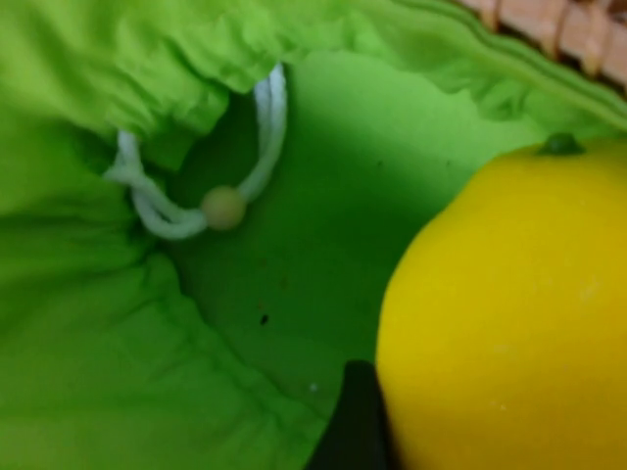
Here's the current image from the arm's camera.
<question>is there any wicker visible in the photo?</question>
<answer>yes, in the top right corner</answer>
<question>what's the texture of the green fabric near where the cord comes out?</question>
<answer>it's gathered and wrinkled into little folds.</answer>
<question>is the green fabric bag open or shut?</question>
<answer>it's open</answer>
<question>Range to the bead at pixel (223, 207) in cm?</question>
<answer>17.1</answer>
